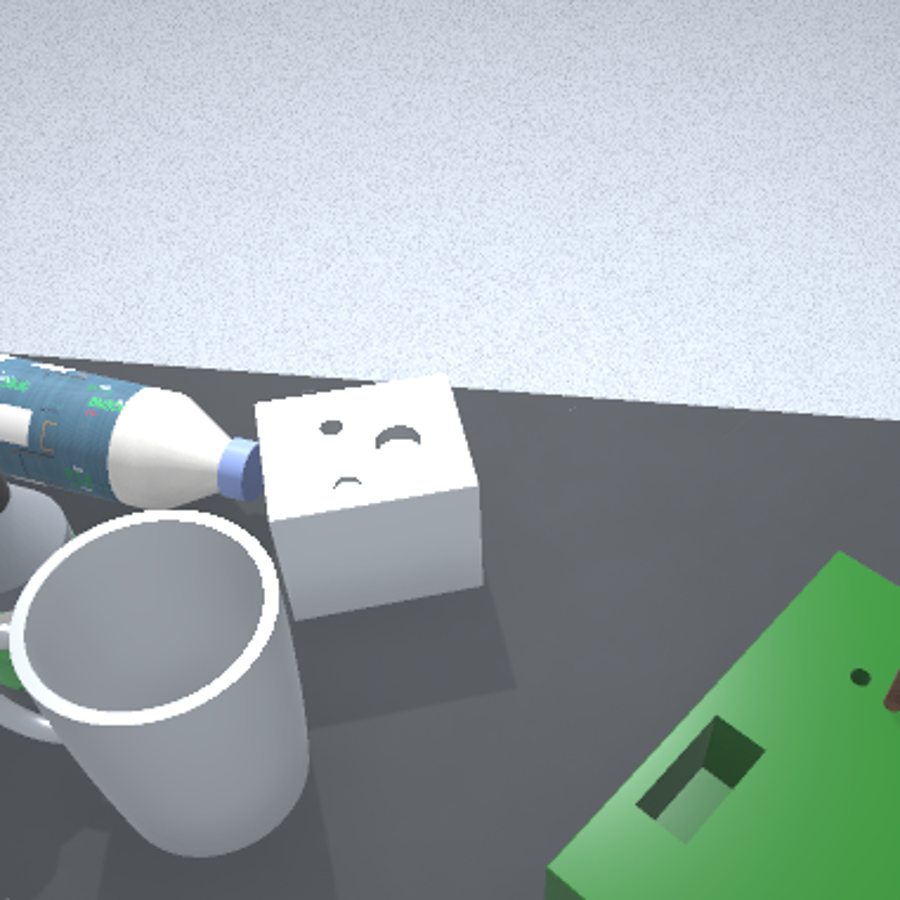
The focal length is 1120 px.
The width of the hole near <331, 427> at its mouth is 1.1 centimetres.
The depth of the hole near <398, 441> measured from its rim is 0.9 centimetres.
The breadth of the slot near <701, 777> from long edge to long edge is 2.4 centimetres.
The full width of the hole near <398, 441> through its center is 2.1 centimetres.
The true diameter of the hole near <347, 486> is 1.3 centimetres.
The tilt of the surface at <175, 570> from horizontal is 89 degrees.
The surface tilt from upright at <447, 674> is 90 degrees.
